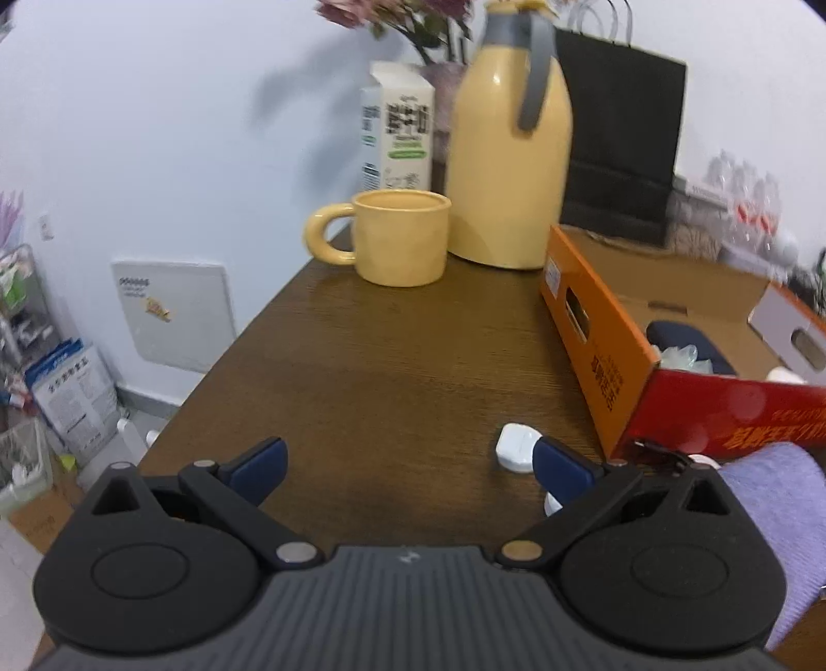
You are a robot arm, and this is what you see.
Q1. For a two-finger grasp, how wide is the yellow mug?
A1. Approximately 14.0 centimeters.

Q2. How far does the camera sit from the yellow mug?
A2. Approximately 33.4 centimeters.

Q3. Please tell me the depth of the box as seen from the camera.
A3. Approximately 22.8 centimeters.

